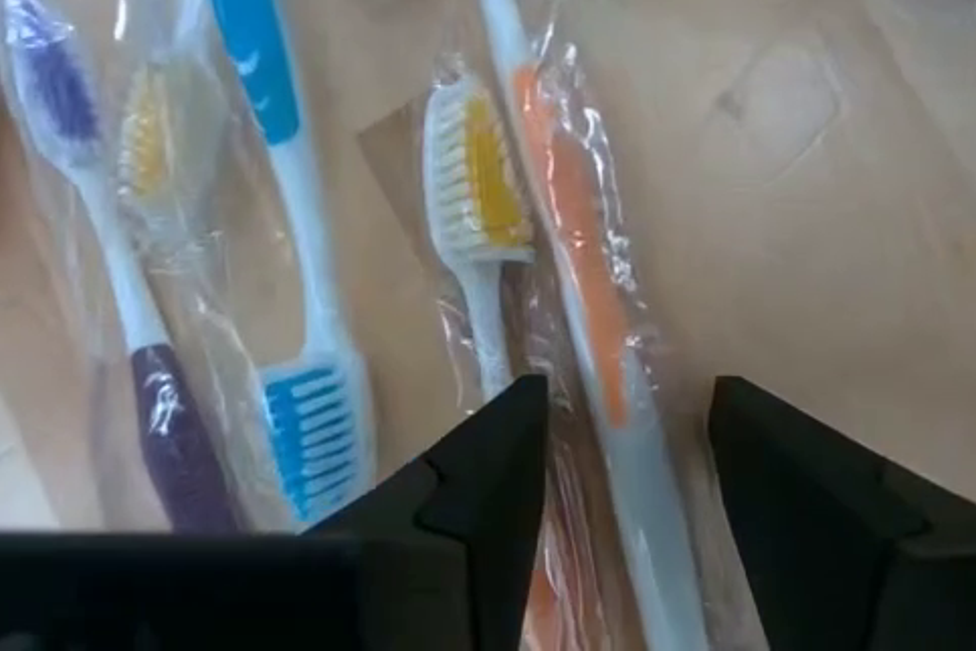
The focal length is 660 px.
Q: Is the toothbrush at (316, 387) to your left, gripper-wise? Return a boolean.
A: true
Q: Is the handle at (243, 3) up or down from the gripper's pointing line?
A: It's up.
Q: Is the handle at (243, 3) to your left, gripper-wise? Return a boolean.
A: true
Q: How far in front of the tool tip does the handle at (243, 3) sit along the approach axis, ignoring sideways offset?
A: Still 0.012 m.
